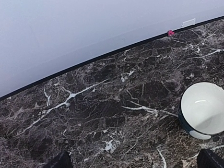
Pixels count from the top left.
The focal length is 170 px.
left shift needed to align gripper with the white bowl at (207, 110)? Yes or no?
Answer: No
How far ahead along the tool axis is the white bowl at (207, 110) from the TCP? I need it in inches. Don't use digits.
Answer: Eight inches
